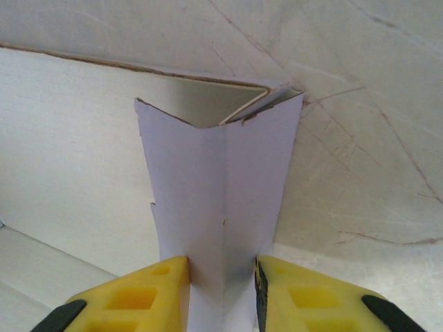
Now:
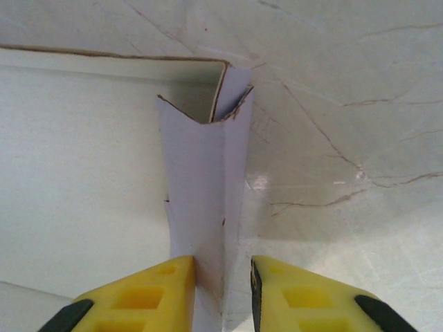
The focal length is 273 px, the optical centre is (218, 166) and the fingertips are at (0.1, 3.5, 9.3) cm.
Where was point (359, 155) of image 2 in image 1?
out of view
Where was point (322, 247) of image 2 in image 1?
[389, 285]
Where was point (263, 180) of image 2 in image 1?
[335, 206]
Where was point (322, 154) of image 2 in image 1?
[413, 192]
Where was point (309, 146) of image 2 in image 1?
[398, 181]
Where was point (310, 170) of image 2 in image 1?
[393, 206]
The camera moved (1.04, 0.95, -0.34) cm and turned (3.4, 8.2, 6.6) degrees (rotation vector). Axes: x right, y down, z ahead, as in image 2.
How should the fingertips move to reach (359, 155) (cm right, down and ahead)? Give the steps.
In image 1: out of view, so can't triangulate
Estimated depth ≈ 8.0 cm
Right of the camera = (x - centre x) * depth / focal length = (359 - 218) * 8.0 / 273 = 4.1 cm
Down from the camera = (y - centre y) * depth / focal length = (155 - 166) * 8.0 / 273 = -0.3 cm
From the fingertips = (right, down, depth) - fingertips = (4.1, -0.3, 8.0) - (0.1, 3.5, 9.3) = (4.0, -3.8, -1.3) cm
Would closing now pinch that exact spot? no
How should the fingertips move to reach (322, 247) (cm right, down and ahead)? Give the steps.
In image 1: (389, 285)
Lens distortion: small
Without the rotation = (389, 285) rotated by (-3.4, -8.2, -6.6) degrees = (355, 277)
Disparity in x = 355 - 322 = 33 px
Pixels from centre = 355 - 218 = 137 px
Depth = (focal length * move right - pixels from centre * move ahead) / disparity = (273 * 1.04 - 137 * (-0.34)) / 33 = (283.92 - (-46.58)) / 33 = 330.5 / 33 = 10.0 cm
Right of the camera = (x - centre x) * depth / focal length = (322 - 218) * 10.0 / 273 = 3.8 cm
Down from the camera = (y - centre y) * depth / focal length = (247 - 166) * 10.0 / 273 = 3.0 cm
From the fingertips = (right, down, depth) - fingertips = (3.8, 3.0, 10.0) - (0.1, 3.5, 9.3) = (3.7, -0.5, 0.7) cm
Would closing now pinch that exact spot? maybe
